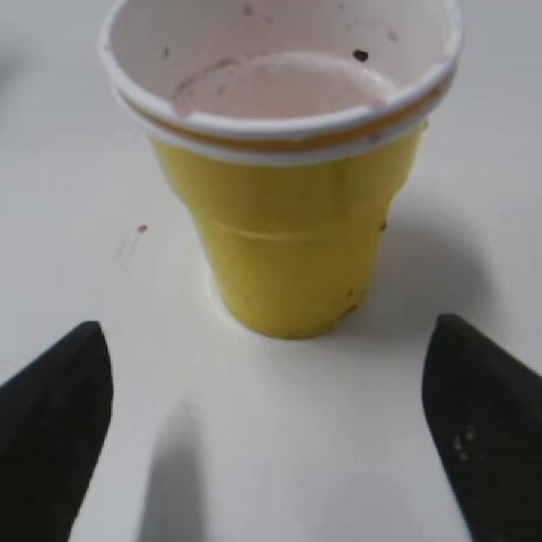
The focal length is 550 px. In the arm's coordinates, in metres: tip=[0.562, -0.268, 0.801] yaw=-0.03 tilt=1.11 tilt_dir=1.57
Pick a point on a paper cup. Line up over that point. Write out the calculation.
Paper cup: pixel (282, 168)
Where the gripper would land: (277, 422)
Offset right in the picture ≈ 0.006 m
Offset up in the picture ≈ 0.016 m
Picture right, in the arm's axes = (cos(yaw), sin(yaw)) = (cos(-0.03), sin(-0.03)) = (1.000, -0.030)
Picture up, in the arm's axes = (-sin(yaw), cos(yaw)) = (0.030, 1.000)
Move = offset right * picture right + offset up * picture up = 0.006 * (1.000, -0.030) + 0.016 * (0.030, 1.000) = (0.006, 0.016) m
Goal = tip + move = (0.562, -0.268) + (0.006, 0.016) = (0.568, -0.252) m
Length of the move = sqrt(0.006^2 + 0.016^2) = 0.017 m
Lined up to begin with (within 0.02 m)? 0.017 < 0.02, so yes
